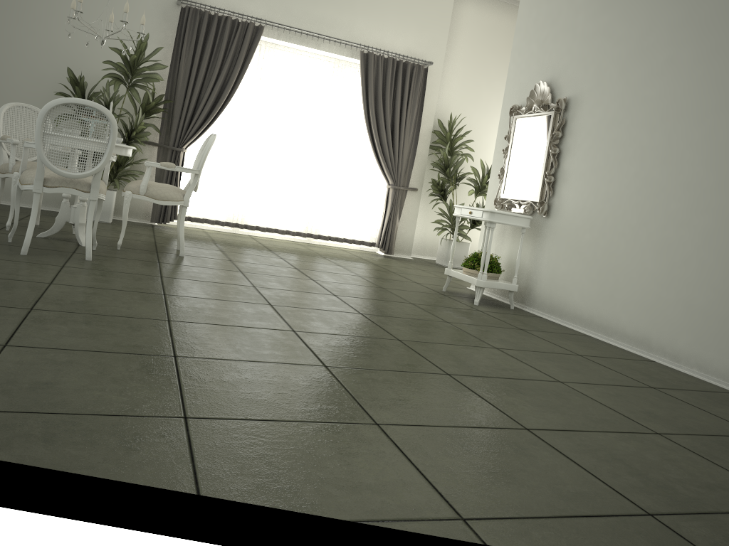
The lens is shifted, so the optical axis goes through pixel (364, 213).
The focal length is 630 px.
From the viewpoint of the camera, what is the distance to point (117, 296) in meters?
3.31

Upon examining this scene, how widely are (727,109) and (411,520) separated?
135 inches

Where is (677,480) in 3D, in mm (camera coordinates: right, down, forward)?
(996, 852, 2002)

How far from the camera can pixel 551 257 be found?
5193mm

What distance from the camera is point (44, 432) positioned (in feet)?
5.28

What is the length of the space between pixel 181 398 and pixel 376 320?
1937 millimetres

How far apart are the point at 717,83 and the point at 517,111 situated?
7.05ft

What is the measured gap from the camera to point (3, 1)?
6.85 meters

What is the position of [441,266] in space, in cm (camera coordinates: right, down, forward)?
(101, 70, 832)

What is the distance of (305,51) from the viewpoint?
795 centimetres

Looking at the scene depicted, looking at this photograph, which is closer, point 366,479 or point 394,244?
point 366,479

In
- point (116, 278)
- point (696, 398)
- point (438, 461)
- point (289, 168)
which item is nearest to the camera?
point (438, 461)

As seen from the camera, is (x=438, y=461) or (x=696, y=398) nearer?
(x=438, y=461)

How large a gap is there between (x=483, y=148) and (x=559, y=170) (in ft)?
13.4

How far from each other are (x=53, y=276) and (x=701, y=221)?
152 inches

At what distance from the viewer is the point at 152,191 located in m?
5.05

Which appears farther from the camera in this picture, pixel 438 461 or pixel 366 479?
pixel 438 461

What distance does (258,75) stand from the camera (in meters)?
7.75

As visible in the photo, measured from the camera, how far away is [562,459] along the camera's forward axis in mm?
2021

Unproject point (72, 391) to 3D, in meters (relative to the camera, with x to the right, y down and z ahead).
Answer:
(-0.89, 0.54, 1.91)

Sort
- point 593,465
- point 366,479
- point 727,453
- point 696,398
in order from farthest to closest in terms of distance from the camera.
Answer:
1. point 696,398
2. point 727,453
3. point 593,465
4. point 366,479

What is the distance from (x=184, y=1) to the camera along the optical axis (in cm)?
727

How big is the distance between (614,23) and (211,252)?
3.92 meters
